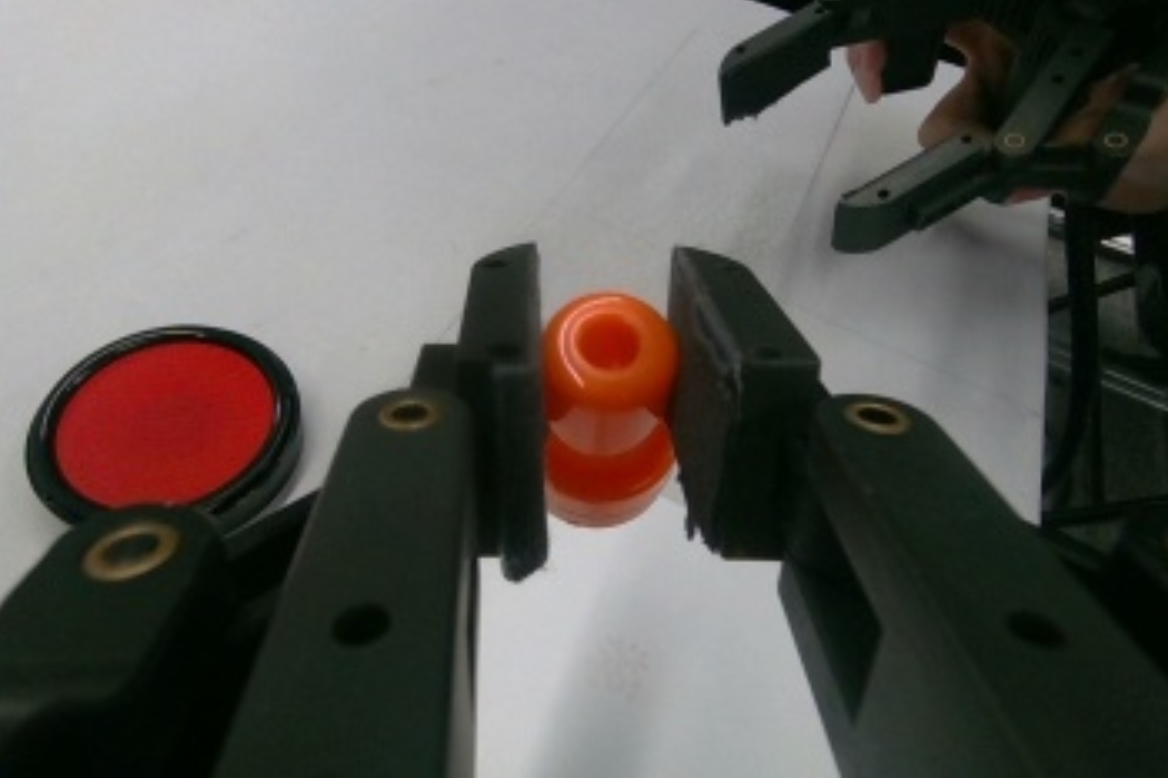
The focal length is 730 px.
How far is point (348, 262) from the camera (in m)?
0.26
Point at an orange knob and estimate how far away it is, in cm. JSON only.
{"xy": [609, 342], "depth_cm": 10.5}
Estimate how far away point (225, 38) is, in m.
0.34
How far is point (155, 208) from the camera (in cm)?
26.3
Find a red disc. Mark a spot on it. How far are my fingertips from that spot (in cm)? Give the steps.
Where the fingertips would meet: pixel (586, 346), depth: about 10.8 cm
Red disc: pixel (168, 419), depth: about 19.8 cm
Ahead = object depth - fingertip depth = 19.8 - 10.8 = 9.0 cm
Right of the fingertips: about -11.1 cm
Down from the fingertips: about 1.6 cm
Total distance = sqrt(ahead^2 + right^2 + down^2) = sqrt(9.0^2 + (-11.1)^2 + 1.6^2) = 14.4 cm
